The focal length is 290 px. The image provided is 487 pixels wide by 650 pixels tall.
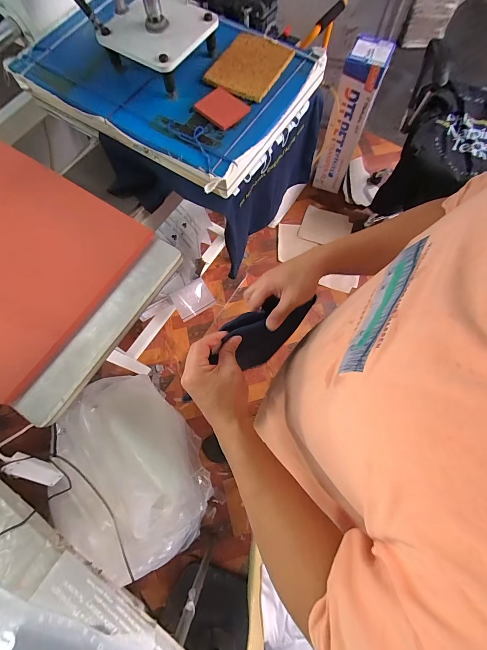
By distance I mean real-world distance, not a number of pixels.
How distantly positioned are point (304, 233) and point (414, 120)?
676 millimetres

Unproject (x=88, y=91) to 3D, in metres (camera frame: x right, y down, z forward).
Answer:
(-0.354, -0.532, 0.663)

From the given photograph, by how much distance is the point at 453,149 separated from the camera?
1200 mm

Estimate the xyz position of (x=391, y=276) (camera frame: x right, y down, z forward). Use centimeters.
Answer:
(14.8, -4.9, 29.0)

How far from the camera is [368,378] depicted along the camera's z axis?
0.217m

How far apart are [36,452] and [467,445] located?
973 millimetres

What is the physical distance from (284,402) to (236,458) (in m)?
0.140

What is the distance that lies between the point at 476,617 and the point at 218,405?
26.3cm

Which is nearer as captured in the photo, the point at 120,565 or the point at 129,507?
the point at 120,565

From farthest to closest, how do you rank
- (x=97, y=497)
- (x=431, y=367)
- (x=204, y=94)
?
(x=97, y=497) → (x=204, y=94) → (x=431, y=367)

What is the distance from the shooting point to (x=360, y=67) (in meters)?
1.150

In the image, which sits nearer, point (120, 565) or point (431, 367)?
point (431, 367)

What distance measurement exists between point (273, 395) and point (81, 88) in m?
0.802

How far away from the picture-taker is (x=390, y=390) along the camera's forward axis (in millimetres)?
193

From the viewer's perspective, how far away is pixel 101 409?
1.108m

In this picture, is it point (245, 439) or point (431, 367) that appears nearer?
point (431, 367)

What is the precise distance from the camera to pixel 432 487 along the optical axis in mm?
154

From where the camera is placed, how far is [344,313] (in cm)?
36.2

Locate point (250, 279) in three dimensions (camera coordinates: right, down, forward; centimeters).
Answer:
(4.1, -24.7, 157.2)

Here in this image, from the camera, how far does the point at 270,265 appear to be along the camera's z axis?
1.620m

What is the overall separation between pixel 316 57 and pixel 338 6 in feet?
1.545

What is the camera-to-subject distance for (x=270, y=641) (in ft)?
2.497

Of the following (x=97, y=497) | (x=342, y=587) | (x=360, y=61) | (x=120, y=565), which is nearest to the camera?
(x=342, y=587)
